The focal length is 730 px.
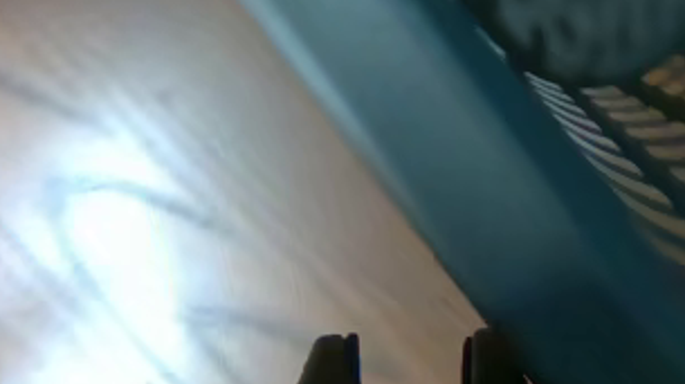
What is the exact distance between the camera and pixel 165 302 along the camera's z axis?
384mm

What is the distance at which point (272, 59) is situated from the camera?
1.164 ft

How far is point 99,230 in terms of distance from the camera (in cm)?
38.0

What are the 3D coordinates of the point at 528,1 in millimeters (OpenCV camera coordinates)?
(89, -91, 333)

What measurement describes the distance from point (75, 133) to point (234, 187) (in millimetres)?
82

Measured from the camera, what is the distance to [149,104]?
0.365m

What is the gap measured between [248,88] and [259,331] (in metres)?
0.122

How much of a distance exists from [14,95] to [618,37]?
0.294 m

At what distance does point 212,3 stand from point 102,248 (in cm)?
13.4

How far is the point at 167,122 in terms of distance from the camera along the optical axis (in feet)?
1.200

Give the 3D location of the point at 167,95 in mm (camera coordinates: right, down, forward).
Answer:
(-84, -48, 363)

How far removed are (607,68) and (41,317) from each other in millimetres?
309

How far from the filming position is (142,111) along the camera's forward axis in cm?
36.6

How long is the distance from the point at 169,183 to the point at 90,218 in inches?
1.72

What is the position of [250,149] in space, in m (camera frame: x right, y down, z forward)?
(-0.044, -0.022, 0.364)

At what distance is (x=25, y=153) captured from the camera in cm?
37.6

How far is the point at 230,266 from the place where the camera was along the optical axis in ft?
1.238

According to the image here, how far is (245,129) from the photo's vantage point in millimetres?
362
